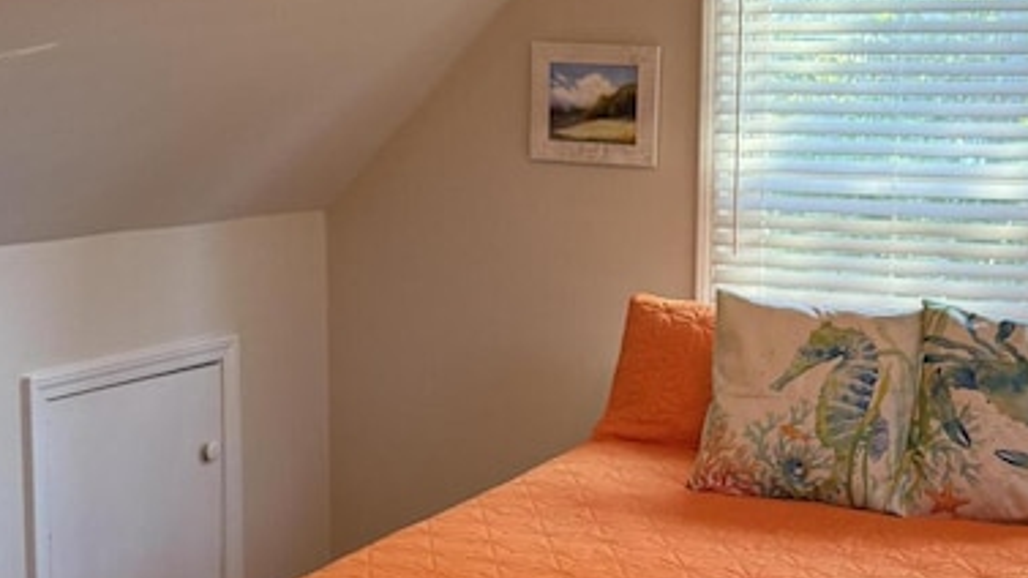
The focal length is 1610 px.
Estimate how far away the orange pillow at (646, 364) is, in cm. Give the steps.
Edge pixels: (677, 300), (644, 446)
Actual span ≈ 30.8 cm
Span in the image = √((677 − 644)² + (446 − 300)²) = 150 px
Distance = focal length × actual span / span in the image = 1610 × 30.8 / 150 = 330.6 cm
